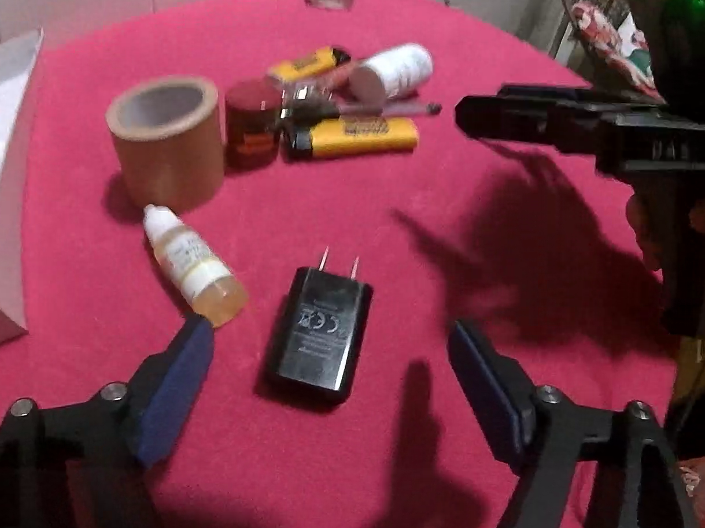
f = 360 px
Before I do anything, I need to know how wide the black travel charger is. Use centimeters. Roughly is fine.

3 centimeters

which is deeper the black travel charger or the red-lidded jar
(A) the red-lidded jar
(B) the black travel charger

(A) the red-lidded jar

